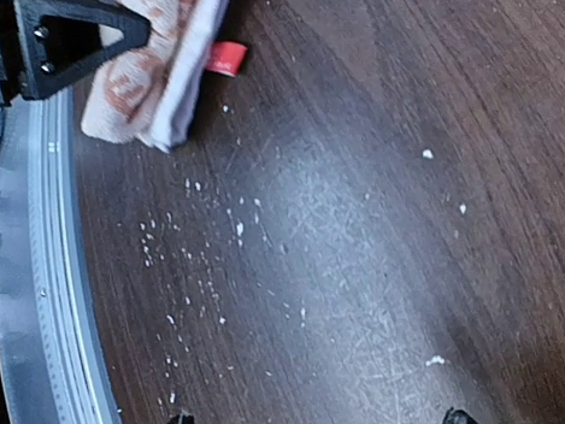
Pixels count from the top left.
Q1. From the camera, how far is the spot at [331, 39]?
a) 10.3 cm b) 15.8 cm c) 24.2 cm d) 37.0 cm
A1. b)

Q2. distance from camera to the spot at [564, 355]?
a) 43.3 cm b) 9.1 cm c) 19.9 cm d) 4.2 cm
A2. b)

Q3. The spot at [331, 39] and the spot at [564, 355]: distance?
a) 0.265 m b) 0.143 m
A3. b)

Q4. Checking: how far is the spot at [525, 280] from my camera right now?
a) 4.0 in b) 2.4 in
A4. a)

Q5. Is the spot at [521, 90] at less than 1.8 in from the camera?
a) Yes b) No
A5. b)

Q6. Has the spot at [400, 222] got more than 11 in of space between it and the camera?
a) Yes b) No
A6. b)

